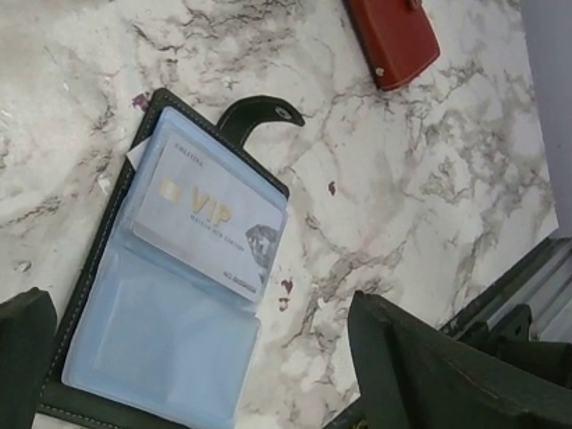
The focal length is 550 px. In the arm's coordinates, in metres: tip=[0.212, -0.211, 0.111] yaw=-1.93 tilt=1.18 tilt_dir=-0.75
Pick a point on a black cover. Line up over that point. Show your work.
Black cover: pixel (63, 403)
Where the gripper would land: (42, 310)
Offset right in the picture ≈ 0.010 m
Offset up in the picture ≈ -0.037 m
Picture right, in the arm's axes = (cos(yaw), sin(yaw)) = (cos(-1.93), sin(-1.93)) = (-0.352, -0.936)
Picture up, in the arm's axes = (-sin(yaw), cos(yaw)) = (0.936, -0.352)
Move = offset right × picture right + offset up × picture up = 0.010 × (-0.352, -0.936) + (-0.037) × (0.936, -0.352) = (-0.038, 0.004) m
Goal = tip + move = (0.212, -0.211) + (-0.038, 0.004) = (0.174, -0.207) m
Length of the move = √((-0.038)² + 0.004²) = 0.038 m
Already lined up (within 0.02 m)? 0.038 ≥ 0.02, so no
